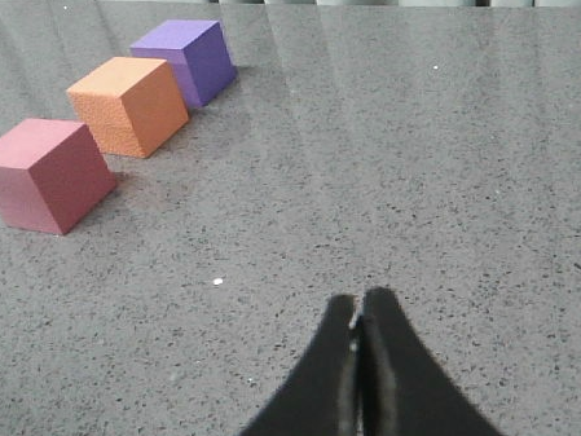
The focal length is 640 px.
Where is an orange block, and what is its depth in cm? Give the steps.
Location: (128, 102)
Opposite edges: (105, 62), (160, 145)
Apparent span = √((160 - 105)² + (145 - 62)²) = 100 px
True span ≈ 8.5 cm
Depth = focal length · true span / apparent span = 640 · 8.5 / 100 = 54.4 cm
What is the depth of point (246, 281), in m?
0.388
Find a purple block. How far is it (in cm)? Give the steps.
Location: (192, 44)
Opposite edges: (161, 24), (224, 87)
Apparent span = √((224 - 161)² + (87 - 24)²) = 89 px
True span ≈ 8.1 cm
Depth = focal length · true span / apparent span = 640 · 8.1 / 89 = 58.2 cm
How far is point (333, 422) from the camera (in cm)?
7.3
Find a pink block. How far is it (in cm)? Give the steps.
Location: (43, 174)
Opposite edges: (15, 127), (77, 222)
Apparent span = √((77 - 15)² + (222 - 127)²) = 113 px
True span ≈ 8.3 cm
Depth = focal length · true span / apparent span = 640 · 8.3 / 113 = 47.0 cm
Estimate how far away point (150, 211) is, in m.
0.464
